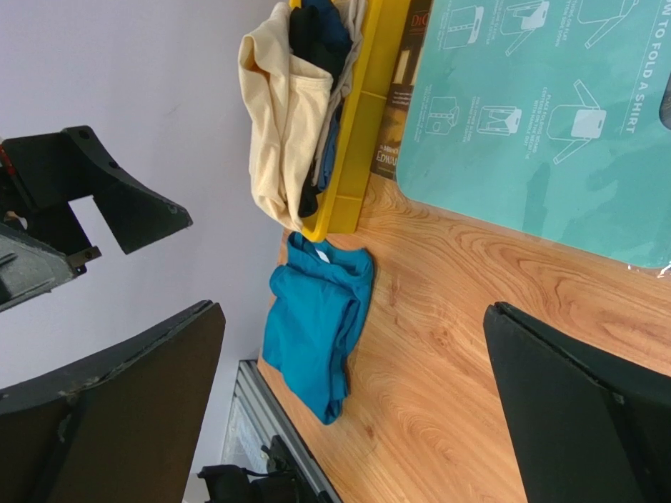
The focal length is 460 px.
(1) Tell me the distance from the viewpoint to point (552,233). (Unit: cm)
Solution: I'd estimate 33.6cm.
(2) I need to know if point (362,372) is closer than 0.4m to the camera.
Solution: nope
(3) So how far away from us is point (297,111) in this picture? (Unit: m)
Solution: 0.496m or so.
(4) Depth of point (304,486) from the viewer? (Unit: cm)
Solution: Maybe 65.8cm.
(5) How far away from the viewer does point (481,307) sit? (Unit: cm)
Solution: Its depth is about 41.2cm.
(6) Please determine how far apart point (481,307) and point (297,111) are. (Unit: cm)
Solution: About 27.8cm, straight-line.
